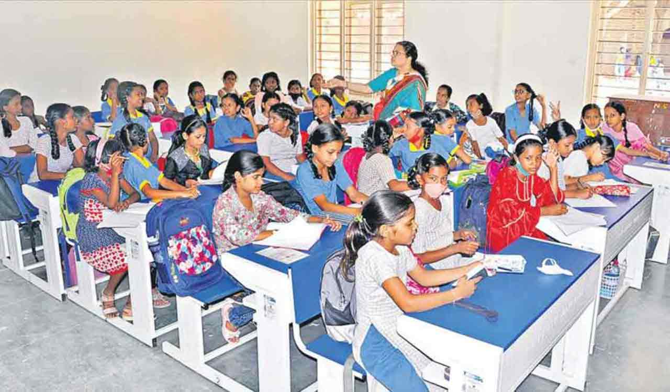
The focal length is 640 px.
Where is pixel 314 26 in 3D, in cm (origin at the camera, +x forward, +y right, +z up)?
(1166, -38, 310)

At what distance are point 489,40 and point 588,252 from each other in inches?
257

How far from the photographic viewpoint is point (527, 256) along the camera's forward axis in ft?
9.99

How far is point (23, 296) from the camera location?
469 centimetres

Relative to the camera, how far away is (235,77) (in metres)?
9.41

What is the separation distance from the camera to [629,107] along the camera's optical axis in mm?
6438

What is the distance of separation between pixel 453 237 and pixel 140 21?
756 cm

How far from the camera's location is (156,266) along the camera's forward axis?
3.60m

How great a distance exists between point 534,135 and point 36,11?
7176 mm

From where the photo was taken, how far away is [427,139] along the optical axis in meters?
4.86

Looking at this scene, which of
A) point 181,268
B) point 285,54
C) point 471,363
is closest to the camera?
point 471,363

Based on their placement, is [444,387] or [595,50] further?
[595,50]

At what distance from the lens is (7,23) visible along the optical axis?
8.14m

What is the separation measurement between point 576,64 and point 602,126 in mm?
3114

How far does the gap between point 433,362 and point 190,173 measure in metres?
2.46

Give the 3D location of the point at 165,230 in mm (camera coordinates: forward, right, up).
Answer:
(3383, -900, -182)

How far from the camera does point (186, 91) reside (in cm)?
1028

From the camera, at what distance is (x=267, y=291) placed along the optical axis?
3006 mm

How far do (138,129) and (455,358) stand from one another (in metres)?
2.77

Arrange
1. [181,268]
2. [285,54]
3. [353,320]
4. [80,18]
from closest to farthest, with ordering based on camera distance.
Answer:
1. [353,320]
2. [181,268]
3. [80,18]
4. [285,54]

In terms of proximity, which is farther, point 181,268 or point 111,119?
point 111,119

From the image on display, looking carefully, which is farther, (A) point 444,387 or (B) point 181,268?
(B) point 181,268

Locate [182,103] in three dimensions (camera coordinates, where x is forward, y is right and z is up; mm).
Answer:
(10227, -2444, 1488)
